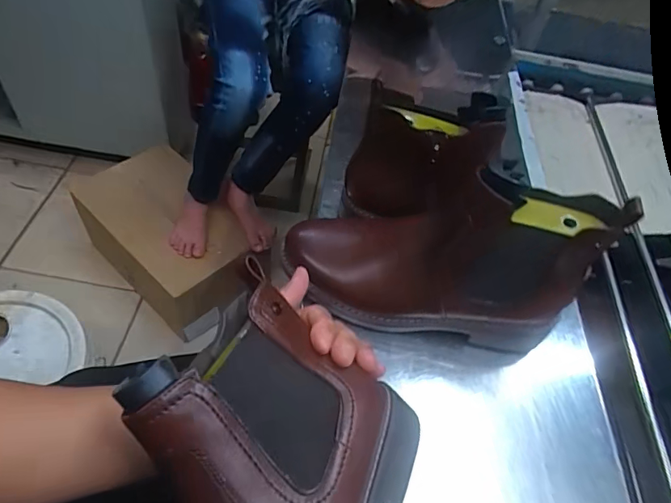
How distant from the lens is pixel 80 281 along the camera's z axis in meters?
1.30

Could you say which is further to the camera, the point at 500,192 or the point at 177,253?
the point at 177,253

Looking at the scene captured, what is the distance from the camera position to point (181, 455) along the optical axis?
26.7cm

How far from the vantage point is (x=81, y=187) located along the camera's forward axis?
4.443ft

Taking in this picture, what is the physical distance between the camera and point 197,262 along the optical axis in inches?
45.12

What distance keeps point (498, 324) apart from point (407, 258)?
0.350 feet

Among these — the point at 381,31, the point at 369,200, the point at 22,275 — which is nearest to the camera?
the point at 369,200

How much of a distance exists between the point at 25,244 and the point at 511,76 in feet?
4.25

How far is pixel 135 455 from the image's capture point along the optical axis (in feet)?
1.05

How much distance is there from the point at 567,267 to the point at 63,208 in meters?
1.36

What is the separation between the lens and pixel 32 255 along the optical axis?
1.30 metres

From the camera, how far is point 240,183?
1.18 m

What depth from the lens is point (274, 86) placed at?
117.0cm

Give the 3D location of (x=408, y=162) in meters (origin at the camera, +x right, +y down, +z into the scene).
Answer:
(0.075, -0.091, 0.484)

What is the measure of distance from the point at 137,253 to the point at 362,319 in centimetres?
90.3

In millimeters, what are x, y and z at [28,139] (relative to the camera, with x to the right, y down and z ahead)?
(-967, -353, 1486)

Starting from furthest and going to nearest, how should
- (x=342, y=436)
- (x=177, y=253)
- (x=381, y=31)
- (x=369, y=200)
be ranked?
(x=177, y=253) > (x=381, y=31) > (x=369, y=200) > (x=342, y=436)

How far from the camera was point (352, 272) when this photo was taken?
0.48 metres

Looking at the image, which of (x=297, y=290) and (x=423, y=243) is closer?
(x=297, y=290)

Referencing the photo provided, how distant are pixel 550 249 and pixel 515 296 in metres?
0.06

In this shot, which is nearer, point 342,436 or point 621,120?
point 342,436

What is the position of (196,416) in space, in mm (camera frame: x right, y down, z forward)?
(-79, 93, 267)

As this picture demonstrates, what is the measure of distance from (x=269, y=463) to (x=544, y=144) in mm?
742
